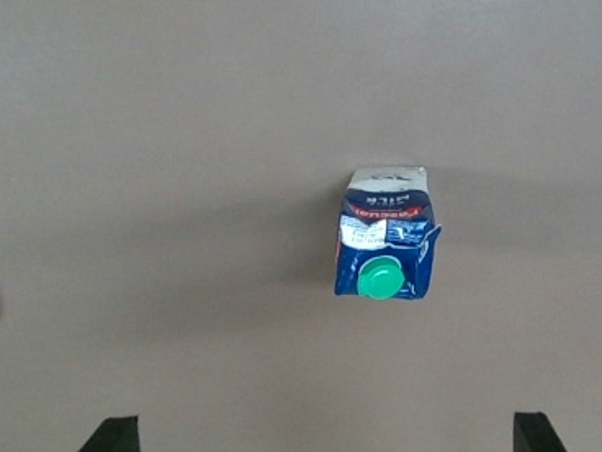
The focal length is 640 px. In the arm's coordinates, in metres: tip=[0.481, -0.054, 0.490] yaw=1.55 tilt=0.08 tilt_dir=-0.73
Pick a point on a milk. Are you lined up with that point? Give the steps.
Milk: at (388, 233)
Where the gripper would land: (375, 180)
Gap right in the picture ≈ 0.012 m
Gap up in the picture ≈ -0.021 m
Picture right, in the arm's axes = (cos(yaw), sin(yaw)) = (cos(1.55), sin(1.55)) = (0.021, 1.000)
Picture up, in the arm's axes = (-sin(yaw), cos(yaw)) = (-1.000, 0.021)
Move = gap right × picture right + gap up × picture up = 0.012 × (0.021, 1.000) + (-0.021) × (-1.000, 0.021) = (0.021, 0.012) m
Goal = tip + move = (0.481, -0.054) + (0.021, 0.012) = (0.502, -0.042) m
Length of the move = √(0.021² + 0.012²) = 0.024 m
Lined up (within 0.02 m)? 0.024 ≥ 0.02, so no
